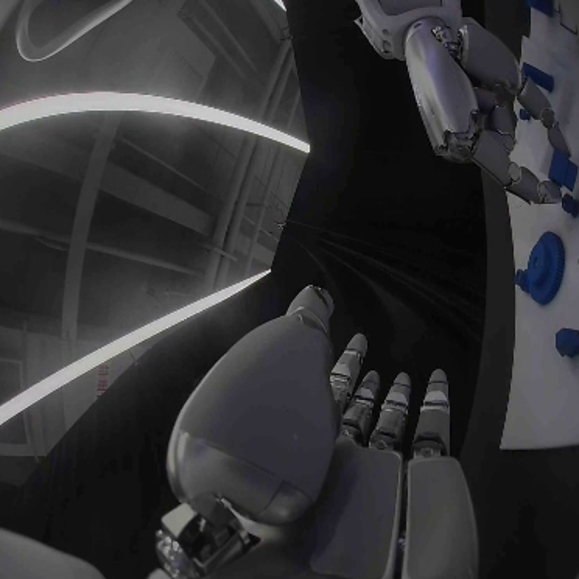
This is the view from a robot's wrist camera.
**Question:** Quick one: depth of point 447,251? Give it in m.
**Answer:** 0.875

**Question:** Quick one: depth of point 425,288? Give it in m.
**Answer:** 0.850

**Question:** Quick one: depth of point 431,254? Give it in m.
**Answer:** 0.921

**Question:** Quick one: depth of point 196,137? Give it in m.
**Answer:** 2.177

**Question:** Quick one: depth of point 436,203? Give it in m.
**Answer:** 0.922

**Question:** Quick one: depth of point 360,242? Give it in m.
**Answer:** 1.162

